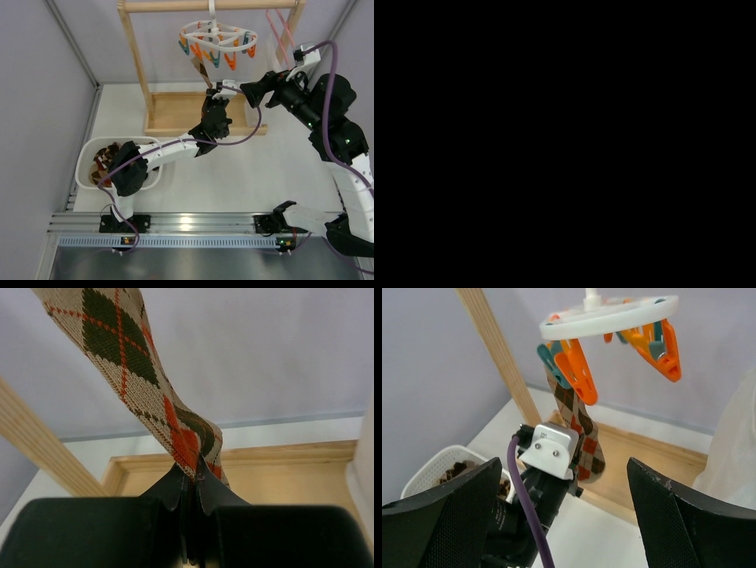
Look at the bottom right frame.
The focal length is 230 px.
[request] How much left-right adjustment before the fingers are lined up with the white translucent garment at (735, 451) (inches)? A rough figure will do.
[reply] Right: 10in.
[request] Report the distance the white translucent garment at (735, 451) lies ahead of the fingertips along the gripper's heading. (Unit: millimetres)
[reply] 121mm.
